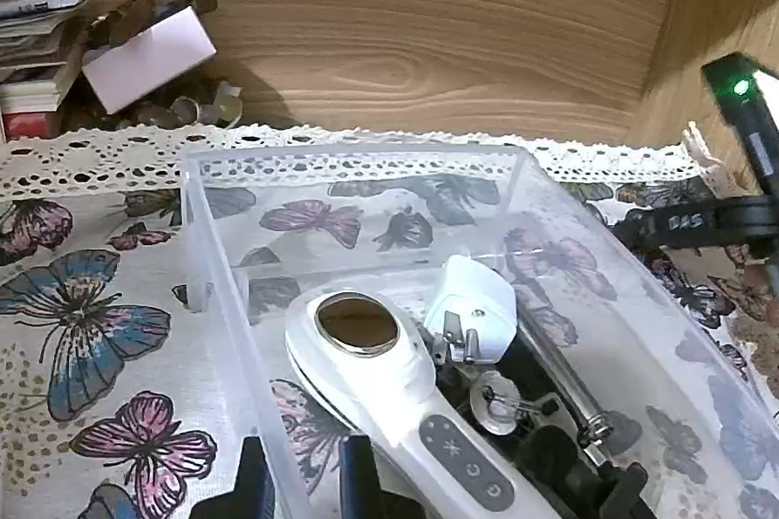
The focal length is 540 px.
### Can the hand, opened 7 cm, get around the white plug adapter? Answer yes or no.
yes

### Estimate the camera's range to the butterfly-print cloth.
approximately 21.5 cm

